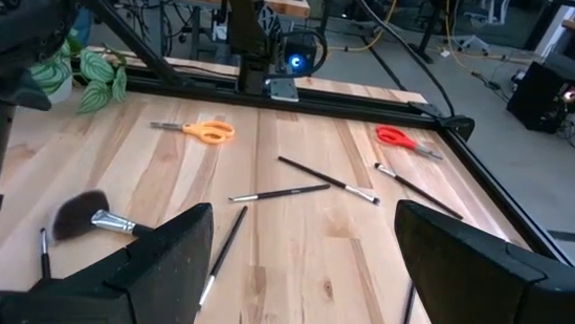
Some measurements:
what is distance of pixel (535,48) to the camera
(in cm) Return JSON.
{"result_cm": 492.5}
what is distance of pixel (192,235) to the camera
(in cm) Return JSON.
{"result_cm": 8.6}
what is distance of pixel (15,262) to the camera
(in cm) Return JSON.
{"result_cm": 29.6}
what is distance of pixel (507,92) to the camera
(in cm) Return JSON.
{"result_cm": 392.5}
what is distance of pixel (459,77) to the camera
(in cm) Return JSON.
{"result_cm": 423.0}
